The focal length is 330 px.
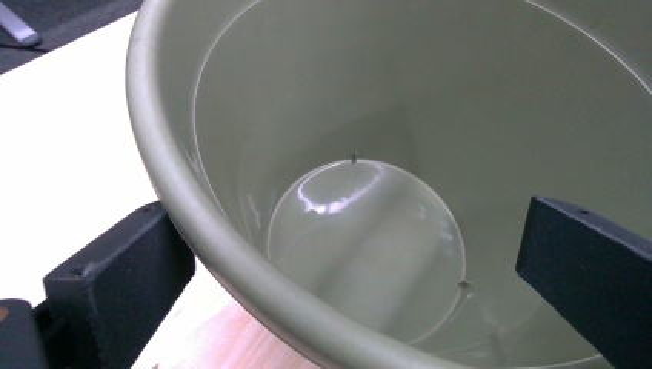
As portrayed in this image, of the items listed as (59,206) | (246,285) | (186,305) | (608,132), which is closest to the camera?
(246,285)

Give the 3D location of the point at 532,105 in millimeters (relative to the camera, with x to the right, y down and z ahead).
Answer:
(107, -41, 172)

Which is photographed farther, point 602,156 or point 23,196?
point 23,196

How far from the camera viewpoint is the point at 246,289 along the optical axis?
0.062 meters

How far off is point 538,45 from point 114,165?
330 millimetres

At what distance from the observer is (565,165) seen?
0.540ft

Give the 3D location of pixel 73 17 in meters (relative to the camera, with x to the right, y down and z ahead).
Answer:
(-1.063, -0.702, 1.391)

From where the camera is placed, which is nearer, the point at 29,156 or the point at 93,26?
the point at 29,156

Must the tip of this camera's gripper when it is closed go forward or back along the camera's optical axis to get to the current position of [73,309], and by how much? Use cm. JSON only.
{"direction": "back", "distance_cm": 6.1}

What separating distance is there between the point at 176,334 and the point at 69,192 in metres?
0.157

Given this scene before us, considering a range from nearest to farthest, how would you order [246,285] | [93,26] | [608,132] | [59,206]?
1. [246,285]
2. [608,132]
3. [59,206]
4. [93,26]

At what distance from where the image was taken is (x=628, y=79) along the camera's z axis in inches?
5.82

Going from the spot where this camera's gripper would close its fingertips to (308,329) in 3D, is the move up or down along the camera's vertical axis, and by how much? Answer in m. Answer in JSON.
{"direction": "down", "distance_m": 0.018}

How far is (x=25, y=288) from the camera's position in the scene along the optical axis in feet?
0.795

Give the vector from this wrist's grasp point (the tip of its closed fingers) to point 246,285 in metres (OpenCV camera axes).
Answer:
(-0.024, 0.011, -0.051)

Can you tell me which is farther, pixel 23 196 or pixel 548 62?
pixel 23 196

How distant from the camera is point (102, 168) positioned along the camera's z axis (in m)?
0.297

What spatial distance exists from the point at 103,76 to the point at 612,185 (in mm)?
435

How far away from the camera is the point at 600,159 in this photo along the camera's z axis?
154mm

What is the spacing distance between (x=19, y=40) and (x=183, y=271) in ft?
5.894

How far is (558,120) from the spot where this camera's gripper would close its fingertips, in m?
0.127

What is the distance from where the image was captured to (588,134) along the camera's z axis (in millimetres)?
160

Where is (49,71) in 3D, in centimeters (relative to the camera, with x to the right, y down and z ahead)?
(-29.3, -12.0, 35.1)

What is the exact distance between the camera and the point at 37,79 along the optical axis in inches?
13.55

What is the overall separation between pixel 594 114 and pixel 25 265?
1.244 ft

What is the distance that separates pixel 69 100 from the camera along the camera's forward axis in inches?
13.14

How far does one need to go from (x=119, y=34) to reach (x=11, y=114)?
0.466 feet
